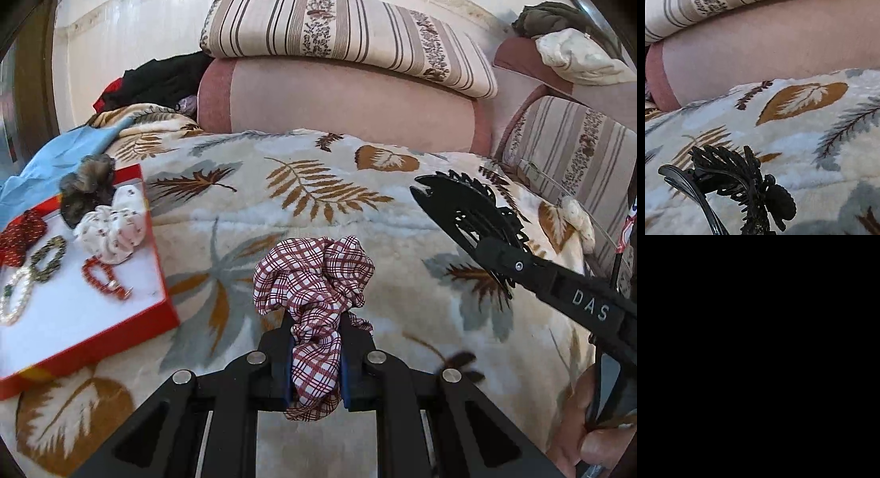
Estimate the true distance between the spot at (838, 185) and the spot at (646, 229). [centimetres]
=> Somewhere around 21.4 cm.
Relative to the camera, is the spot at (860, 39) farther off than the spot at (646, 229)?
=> yes
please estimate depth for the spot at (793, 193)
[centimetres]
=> The spot at (793, 193) sits about 22.2 cm away.
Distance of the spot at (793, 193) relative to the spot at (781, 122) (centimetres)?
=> My estimate is 13.4 cm.
